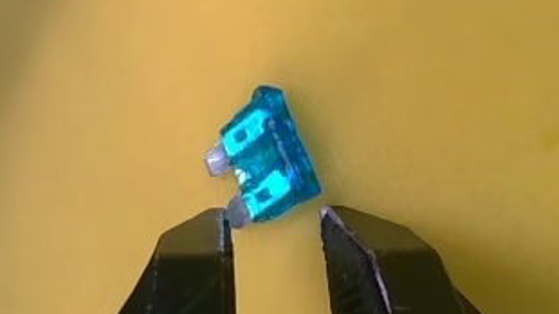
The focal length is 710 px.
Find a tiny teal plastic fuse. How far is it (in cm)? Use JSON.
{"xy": [267, 157], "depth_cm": 11.3}
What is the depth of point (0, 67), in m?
0.20
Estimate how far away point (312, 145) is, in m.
0.11
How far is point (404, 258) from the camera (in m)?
0.08
